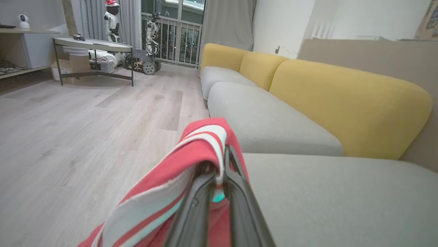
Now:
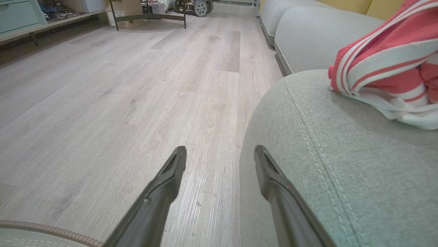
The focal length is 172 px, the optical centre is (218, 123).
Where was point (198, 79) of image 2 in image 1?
[139, 138]
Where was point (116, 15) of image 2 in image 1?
[62, 71]
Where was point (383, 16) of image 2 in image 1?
[276, 92]
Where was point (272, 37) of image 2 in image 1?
[206, 100]
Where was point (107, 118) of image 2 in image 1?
[45, 181]
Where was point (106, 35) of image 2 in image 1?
[49, 90]
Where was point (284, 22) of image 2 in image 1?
[212, 93]
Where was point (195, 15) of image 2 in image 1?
[144, 73]
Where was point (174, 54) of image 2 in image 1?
[119, 113]
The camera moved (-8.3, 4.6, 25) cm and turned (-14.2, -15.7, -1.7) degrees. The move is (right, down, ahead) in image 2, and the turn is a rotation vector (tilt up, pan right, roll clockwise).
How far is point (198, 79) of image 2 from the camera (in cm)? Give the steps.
Same point in image 1: (139, 138)
Lens distortion: small
With the camera's turn undone = (139, 138) rotated by (14.2, 15.7, 1.7) degrees = (191, 94)
Shift in y = 94 - 79 = 15 px
Pixels from centre = 94 - 123 = -29 px
Depth = (focal length * move down - pixels from centre * move ahead) / shift = (172 * 4.6 - (-29) * 25) / 15 = (791.2 - (-725)) / 15 = 1516.2 / 15 = 101.1 cm
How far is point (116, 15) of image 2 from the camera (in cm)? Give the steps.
Same point in image 1: (62, 71)
Lens distortion: too large to triangulate
Depth by eye: about 175.1 cm
